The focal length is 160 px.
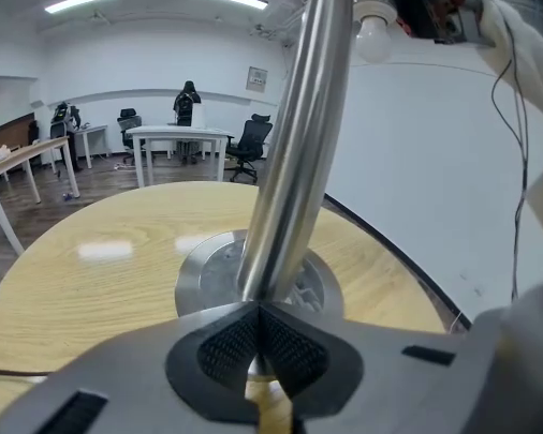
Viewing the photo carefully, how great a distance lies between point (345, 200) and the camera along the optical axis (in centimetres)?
243.2

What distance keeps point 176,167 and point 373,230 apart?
129.93 inches

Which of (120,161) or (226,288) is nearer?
(226,288)

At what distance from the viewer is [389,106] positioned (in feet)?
5.271

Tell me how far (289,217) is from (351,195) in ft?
8.331

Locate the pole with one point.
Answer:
(293,126)

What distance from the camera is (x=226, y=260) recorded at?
0.149m

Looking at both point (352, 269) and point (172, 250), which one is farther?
point (352, 269)

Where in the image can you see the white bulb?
(375, 39)

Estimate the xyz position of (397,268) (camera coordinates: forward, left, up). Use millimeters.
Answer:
(246, -226, -90)

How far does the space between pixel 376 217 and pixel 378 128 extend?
46.41 inches

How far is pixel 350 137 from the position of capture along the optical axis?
219.7 cm

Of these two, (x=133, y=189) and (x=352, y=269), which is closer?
(x=352, y=269)

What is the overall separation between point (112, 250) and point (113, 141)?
4.480m

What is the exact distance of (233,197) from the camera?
33.5 cm

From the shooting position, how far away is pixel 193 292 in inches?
4.53

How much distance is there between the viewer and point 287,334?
8.1cm

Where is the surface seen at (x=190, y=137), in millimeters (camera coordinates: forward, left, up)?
(1207, 680, 687)

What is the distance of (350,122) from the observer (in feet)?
7.063
